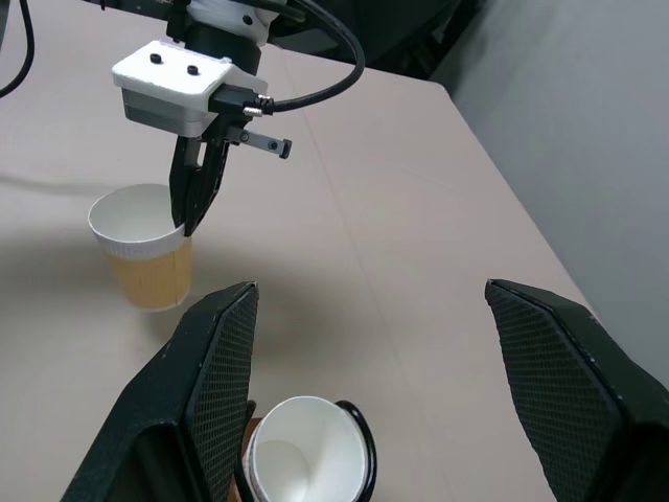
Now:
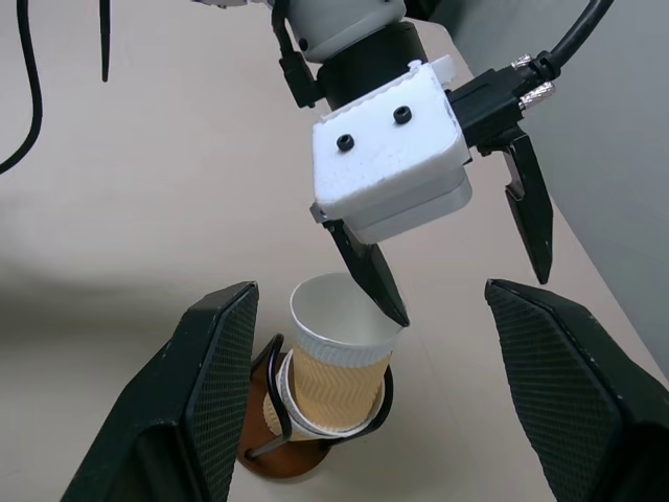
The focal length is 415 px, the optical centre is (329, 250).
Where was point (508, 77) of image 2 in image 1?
moved
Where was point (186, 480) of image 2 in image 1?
on the gripper
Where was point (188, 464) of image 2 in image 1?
on the gripper
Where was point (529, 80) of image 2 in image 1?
moved
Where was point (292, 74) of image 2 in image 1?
moved
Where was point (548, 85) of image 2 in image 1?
moved
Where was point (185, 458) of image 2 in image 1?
on the gripper
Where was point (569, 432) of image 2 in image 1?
on the gripper
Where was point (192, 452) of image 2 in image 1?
on the gripper
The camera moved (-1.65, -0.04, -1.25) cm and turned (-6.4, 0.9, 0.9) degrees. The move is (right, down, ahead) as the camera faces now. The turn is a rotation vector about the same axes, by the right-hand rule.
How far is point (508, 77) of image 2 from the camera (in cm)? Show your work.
In image 1: it moved, so can't triangulate
Depth by eye: about 15.0 cm
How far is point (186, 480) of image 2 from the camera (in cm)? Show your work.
In image 1: it moves with the camera, so can't triangulate
Depth by eye: about 6.2 cm
